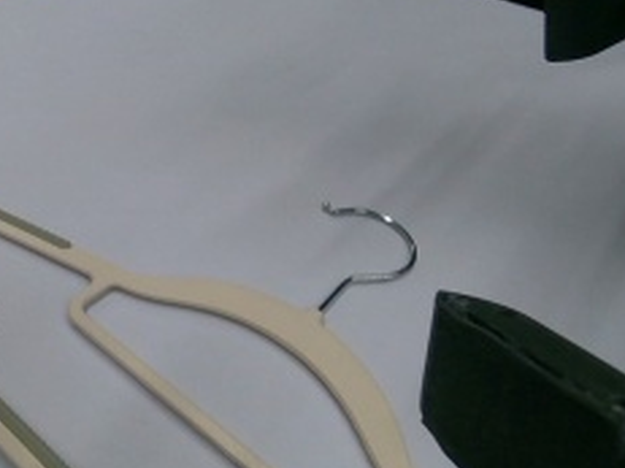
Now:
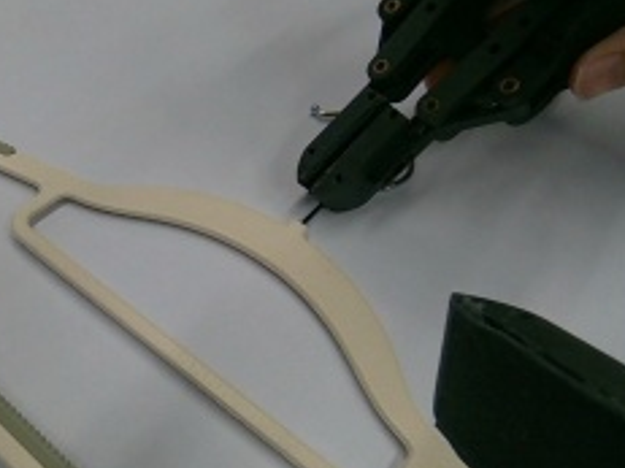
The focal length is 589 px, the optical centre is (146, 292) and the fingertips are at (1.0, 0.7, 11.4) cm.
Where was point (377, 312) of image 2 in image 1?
[384, 390]
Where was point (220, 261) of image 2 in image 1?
[246, 344]
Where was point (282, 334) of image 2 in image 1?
[300, 409]
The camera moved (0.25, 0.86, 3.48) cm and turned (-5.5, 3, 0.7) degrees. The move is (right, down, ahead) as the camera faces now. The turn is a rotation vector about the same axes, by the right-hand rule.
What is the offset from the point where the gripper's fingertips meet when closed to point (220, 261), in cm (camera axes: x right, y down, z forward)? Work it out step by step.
Same point in image 1: (246, 344)
Lens distortion: small
With the camera's turn undone = (246, 344) rotated by (5.5, -3, -0.7) degrees = (214, 286)
Parallax in y = 286 - 261 = 25 px
Pixels from centre = 286 - 292 = -6 px
Depth = (focal length × move down - pixels from centre × move ahead) / parallax = (589 × 0.86 - (-6) × 3.48) / 25 = (506.54 - (-20.88)) / 25 = 527.42 / 25 = 21.1 cm
Right of the camera = (x - centre x) × depth / focal length = (220 - 146) × 21.1 / 589 = 2.7 cm
Down from the camera = (y - centre y) × depth / focal length = (261 - 292) × 21.1 / 589 = -1.1 cm
Offset = (right, down, depth) - fingertips = (2.7, -1.1, 21.1) - (1.0, 0.7, 11.4) = (1.7, -1.8, 9.7) cm
Between the fingers? no
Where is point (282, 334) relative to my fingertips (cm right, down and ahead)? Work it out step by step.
Same point in image 1: (300, 409)
Lens distortion: small
With the camera's turn undone = (300, 409) rotated by (5.5, -3, -0.7) degrees = (267, 348)
Parallax in x = 267 - 282 = -15 px
Pixels from centre = 267 - 146 = 121 px
Depth = (focal length × move right - pixels from centre × move ahead) / parallax = (589 × 0.25 - 121 × 3.48) / (-15) = (147.25 - 421.08) / (-15) = -273.83 / (-15) = 18.3 cm
Right of the camera = (x - centre x) × depth / focal length = (282 - 146) × 18.3 / 589 = 4.2 cm
Down from the camera = (y - centre y) × depth / focal length = (334 - 292) × 18.3 / 589 = 1.3 cm
Offset = (right, down, depth) - fingertips = (4.2, 1.3, 18.3) - (1.0, 0.7, 11.4) = (3.2, 0.6, 6.9) cm
Between the fingers? no
